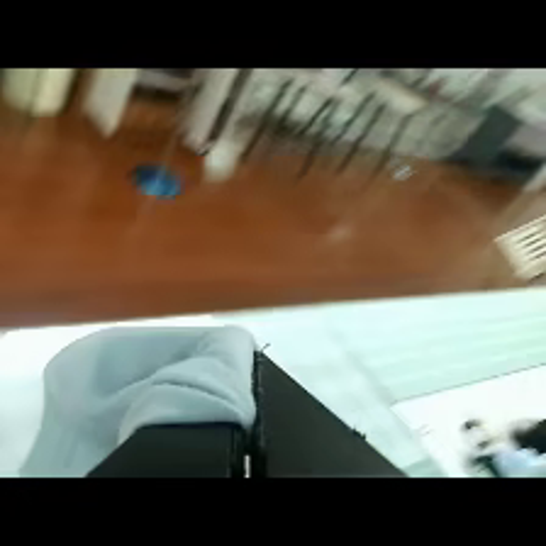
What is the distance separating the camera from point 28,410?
0.76 meters

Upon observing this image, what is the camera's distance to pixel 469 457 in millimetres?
1166

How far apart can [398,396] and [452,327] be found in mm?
461

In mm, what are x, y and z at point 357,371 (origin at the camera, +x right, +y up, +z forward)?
(214, -186, 1217)

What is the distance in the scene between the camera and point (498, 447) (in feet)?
4.08

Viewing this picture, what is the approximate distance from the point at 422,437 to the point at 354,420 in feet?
0.52

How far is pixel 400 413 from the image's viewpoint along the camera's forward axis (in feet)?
3.83

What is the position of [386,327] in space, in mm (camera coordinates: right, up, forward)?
(322, -111, 1428)

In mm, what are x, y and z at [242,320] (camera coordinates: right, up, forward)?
(-23, -75, 1154)

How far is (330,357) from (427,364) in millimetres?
313

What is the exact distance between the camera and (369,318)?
1.43 metres

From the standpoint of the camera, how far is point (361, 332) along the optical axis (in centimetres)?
135.0

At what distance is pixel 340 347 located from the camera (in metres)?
1.25

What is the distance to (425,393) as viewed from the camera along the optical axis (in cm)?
127.9

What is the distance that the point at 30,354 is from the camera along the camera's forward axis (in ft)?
2.79

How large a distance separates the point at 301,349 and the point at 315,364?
0.04 metres

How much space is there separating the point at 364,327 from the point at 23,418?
33.10 inches
